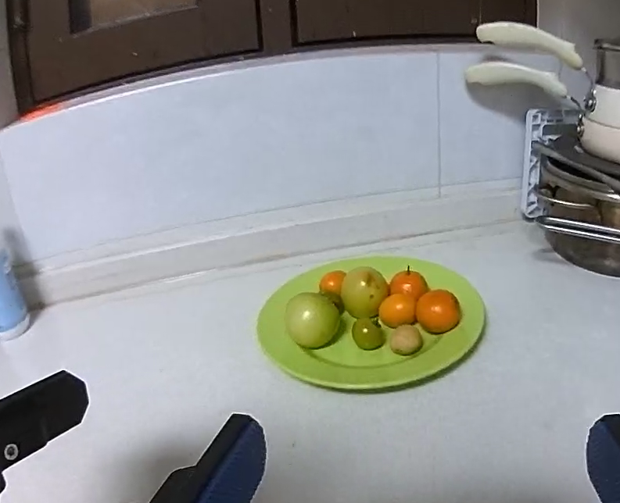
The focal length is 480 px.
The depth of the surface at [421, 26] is 604mm.
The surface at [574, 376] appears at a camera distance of 355mm.
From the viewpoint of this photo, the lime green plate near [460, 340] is 400mm away.
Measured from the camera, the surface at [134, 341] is 505mm away.
